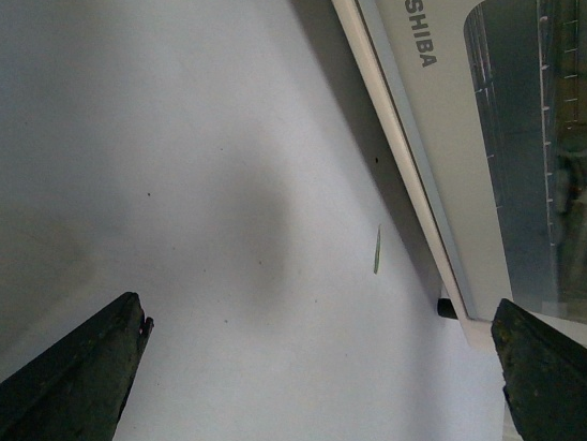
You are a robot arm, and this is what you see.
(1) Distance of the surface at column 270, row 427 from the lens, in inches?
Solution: around 6.7 inches
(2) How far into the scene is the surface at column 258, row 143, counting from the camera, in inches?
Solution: around 6.7 inches
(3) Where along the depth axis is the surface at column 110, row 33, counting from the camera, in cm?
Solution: around 11.4 centimeters
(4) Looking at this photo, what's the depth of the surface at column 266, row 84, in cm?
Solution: around 17.6 centimeters
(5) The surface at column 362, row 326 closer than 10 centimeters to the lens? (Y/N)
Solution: N
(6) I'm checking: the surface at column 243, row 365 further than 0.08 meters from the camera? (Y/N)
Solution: Y
